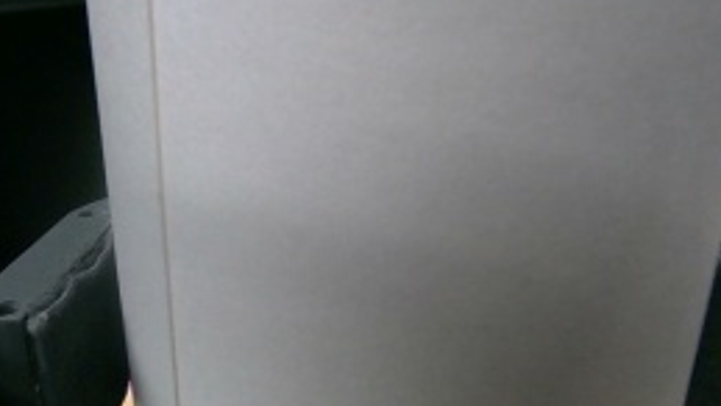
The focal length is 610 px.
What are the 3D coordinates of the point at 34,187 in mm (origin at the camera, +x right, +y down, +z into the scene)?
(-670, -32, 1218)

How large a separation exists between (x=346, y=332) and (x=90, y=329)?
0.036 m

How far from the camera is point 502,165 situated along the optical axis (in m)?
0.048

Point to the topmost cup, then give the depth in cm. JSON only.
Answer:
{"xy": [421, 179], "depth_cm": 4.8}

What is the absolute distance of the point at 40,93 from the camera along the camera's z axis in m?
1.205

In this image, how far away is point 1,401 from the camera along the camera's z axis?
0.064 metres

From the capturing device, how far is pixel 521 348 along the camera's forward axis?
5.4 cm

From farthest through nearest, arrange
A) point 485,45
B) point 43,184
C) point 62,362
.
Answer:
1. point 43,184
2. point 62,362
3. point 485,45

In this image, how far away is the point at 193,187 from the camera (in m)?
0.052

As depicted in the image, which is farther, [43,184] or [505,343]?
[43,184]

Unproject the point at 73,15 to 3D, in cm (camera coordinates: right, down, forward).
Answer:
(-60.6, -39.7, 124.6)

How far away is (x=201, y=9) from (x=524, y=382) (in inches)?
1.67

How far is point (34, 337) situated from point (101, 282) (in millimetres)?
12

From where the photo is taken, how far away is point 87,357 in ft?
0.234

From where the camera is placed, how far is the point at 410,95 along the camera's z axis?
0.046 m

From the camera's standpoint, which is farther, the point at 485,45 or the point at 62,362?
the point at 62,362

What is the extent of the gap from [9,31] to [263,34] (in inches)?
51.61

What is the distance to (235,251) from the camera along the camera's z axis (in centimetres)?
5.2
